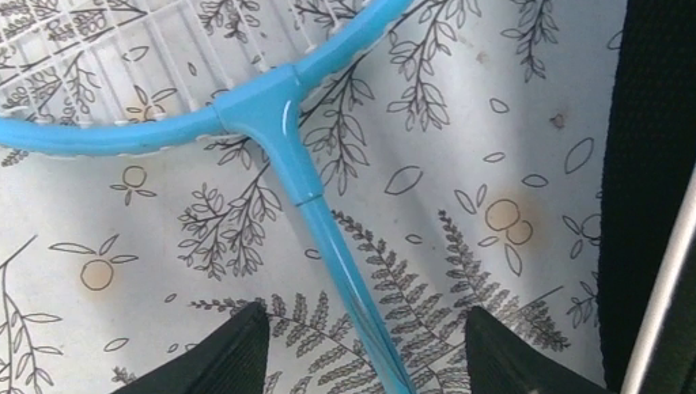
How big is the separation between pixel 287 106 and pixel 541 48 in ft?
0.21

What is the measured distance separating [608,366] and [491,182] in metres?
0.06

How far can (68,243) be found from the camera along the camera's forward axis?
0.15 m

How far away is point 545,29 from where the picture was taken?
5.79 inches

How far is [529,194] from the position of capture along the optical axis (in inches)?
5.85

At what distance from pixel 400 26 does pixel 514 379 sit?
0.300 feet

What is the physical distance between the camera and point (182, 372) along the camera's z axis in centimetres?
9.9

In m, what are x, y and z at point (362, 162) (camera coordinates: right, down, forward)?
(0.004, -0.009, 0.150)

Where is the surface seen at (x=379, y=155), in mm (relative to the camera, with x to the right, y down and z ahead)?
(8, -10, 149)

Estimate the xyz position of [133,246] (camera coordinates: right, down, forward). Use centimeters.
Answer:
(-5.5, 1.3, 15.3)

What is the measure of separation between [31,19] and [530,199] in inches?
5.22

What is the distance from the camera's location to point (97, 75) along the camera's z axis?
0.15 metres

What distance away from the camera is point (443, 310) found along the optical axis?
15.0cm

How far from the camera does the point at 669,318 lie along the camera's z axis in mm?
93

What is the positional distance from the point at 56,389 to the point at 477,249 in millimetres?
118

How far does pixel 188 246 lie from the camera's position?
0.15 meters

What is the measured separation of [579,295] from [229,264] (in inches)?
3.62

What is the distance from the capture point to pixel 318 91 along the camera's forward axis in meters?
0.15
